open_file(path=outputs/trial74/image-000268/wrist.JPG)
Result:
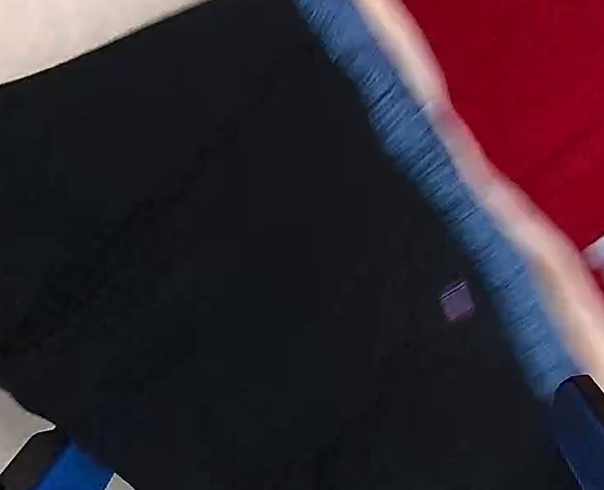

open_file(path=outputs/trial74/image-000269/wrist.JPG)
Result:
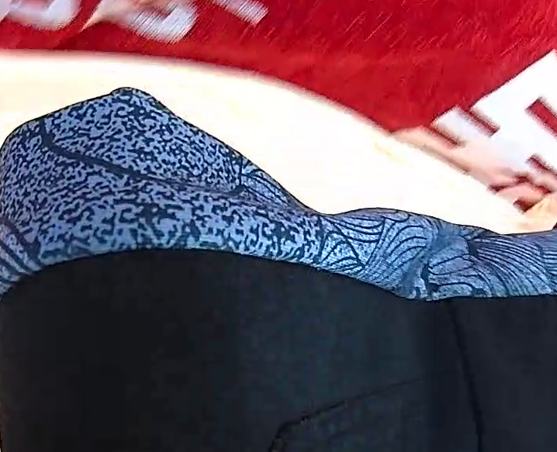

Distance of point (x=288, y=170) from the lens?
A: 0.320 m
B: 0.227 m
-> A
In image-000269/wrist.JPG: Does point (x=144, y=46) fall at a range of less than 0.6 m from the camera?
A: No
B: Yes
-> B
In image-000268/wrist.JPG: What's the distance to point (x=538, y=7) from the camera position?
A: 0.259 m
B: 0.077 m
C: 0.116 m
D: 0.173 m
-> D
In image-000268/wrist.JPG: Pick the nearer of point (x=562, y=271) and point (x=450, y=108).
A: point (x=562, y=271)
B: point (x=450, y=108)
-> B
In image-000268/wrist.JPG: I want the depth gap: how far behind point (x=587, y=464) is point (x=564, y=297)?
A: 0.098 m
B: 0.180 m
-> B
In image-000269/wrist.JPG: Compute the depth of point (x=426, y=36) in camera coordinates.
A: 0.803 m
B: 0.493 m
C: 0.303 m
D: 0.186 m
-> C
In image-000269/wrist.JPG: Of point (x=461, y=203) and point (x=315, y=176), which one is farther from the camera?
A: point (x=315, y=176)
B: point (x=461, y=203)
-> B
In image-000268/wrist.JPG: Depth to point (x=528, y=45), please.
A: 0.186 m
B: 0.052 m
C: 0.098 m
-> A
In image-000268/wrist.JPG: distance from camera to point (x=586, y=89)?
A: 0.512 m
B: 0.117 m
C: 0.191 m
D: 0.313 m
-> C
